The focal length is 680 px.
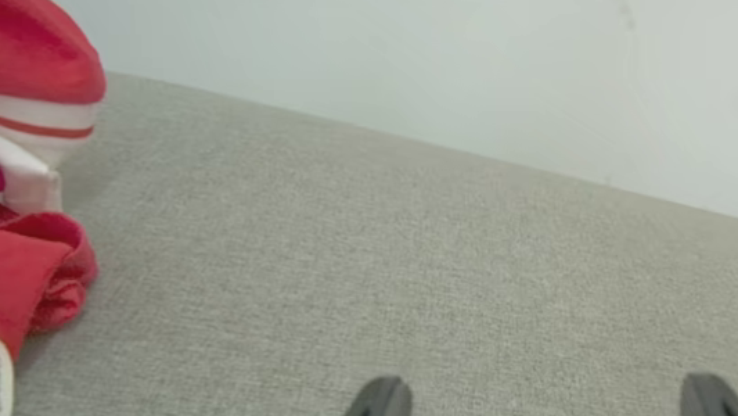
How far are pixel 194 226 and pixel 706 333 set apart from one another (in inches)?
8.35

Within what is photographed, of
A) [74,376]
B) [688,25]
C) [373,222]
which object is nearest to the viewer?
[74,376]

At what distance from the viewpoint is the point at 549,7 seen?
57.0cm

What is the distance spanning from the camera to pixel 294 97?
64.2 centimetres

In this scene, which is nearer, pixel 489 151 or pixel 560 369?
pixel 560 369

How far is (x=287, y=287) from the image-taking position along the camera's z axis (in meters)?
0.258

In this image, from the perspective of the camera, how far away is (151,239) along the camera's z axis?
0.277 m

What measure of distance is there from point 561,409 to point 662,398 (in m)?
0.042

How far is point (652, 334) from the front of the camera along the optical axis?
0.846 ft

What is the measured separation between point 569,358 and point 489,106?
15.97 inches

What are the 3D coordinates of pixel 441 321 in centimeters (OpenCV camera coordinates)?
(2.6, 4.1, 24.9)

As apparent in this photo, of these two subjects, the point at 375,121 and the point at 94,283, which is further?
the point at 375,121

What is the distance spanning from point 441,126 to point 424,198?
0.302 m

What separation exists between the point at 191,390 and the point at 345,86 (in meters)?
0.448

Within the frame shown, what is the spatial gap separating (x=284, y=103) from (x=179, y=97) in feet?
0.757

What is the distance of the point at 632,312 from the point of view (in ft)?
0.883

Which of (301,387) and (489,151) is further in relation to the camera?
(489,151)

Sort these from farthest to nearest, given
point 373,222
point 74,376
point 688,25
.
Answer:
point 688,25, point 373,222, point 74,376

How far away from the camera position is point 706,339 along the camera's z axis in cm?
25.9

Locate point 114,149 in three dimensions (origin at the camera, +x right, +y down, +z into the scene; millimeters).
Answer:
(-111, -25, 341)

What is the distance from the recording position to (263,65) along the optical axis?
634 millimetres

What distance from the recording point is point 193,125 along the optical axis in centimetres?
38.0

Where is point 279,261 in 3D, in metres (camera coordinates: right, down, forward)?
(-0.033, 0.021, 0.273)
